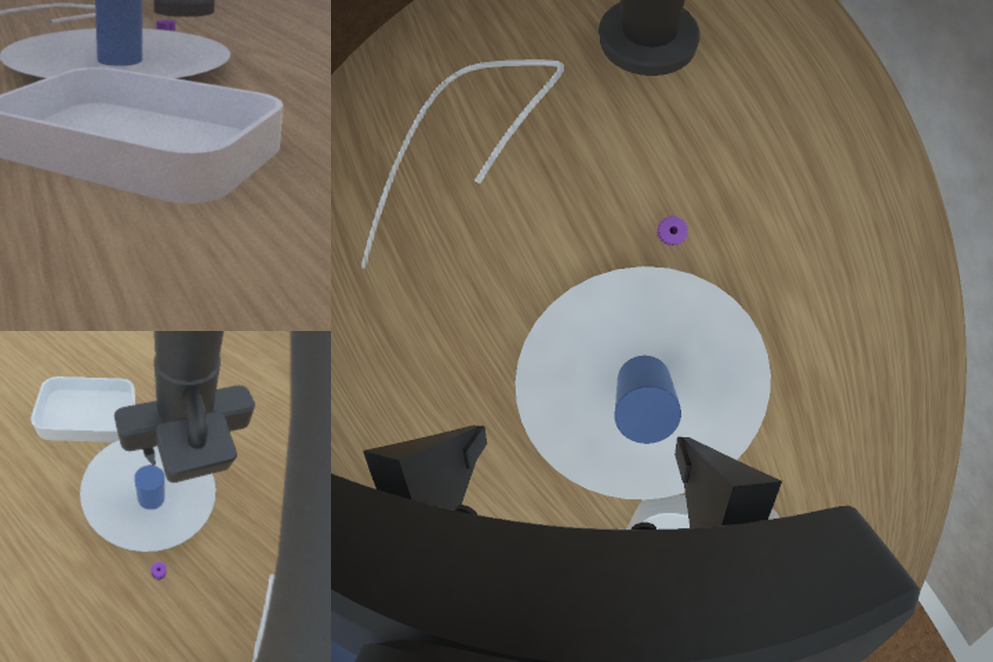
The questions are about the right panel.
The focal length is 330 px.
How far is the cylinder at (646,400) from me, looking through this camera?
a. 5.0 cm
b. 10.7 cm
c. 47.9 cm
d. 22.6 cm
d.
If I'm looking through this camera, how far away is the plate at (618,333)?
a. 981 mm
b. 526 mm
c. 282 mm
c.
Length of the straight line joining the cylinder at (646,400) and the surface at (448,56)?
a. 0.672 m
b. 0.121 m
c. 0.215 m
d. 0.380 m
d.
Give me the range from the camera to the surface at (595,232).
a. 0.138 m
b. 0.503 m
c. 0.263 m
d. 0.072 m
c.
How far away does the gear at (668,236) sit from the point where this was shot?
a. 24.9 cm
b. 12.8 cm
a.
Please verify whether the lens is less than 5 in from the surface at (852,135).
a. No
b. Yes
a.
